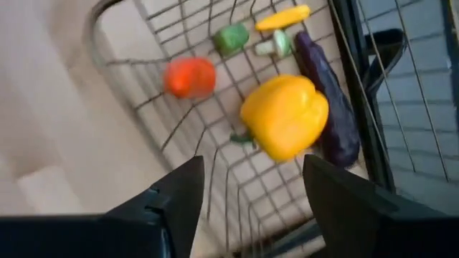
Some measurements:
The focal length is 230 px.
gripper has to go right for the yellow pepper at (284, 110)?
yes

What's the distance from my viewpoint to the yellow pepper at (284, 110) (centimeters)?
Approximately 20.6 cm.

